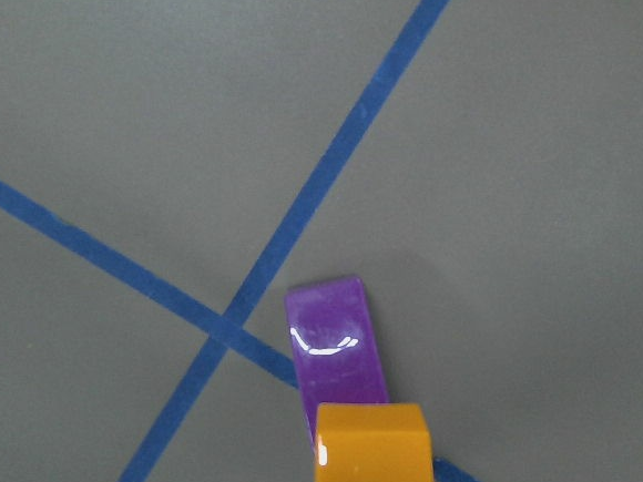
The straight-line distance between the purple block at <333, 346> and the orange trapezoid at <373, 455> is 6.1 cm.
Looking through the camera, the orange trapezoid at <373, 455> is about 13.2 cm away.
In camera coordinates, the purple block at <333, 346> has a depth of 19.1 cm.
The depth of point <23, 355> is 22.1 cm.
The range from the camera to point <421, 124> is 21.1 cm.
Point <299, 316> is at a depth of 19.4 cm.
The z-distance from the camera to point <613, 104> is 20.8 cm.
